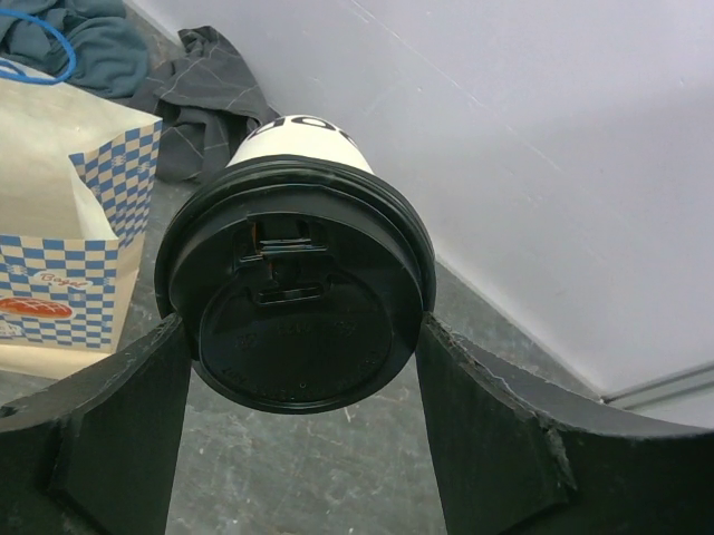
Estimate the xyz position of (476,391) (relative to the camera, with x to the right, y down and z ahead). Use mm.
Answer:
(23, 24, 96)

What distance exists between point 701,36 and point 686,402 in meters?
0.512

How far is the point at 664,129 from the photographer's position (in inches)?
23.59

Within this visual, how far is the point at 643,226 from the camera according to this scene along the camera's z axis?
0.674 metres

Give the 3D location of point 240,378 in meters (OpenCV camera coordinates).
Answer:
(-0.036, 0.035, 0.147)

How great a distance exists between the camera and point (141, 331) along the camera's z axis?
537 mm

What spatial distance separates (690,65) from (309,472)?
2.012 ft

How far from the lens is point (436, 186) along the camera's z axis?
78.0cm

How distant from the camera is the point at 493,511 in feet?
0.292

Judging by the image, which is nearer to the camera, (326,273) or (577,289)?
(326,273)

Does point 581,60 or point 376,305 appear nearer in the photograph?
point 376,305

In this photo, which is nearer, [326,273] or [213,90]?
[326,273]

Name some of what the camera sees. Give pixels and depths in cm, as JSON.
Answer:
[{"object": "black lid", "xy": [296, 295], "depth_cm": 13.5}]

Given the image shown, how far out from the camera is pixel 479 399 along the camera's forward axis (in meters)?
0.096

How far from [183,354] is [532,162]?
65.3 cm

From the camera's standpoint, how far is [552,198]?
2.323 feet

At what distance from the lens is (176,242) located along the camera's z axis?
13.1cm

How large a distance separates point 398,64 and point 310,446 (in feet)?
1.741
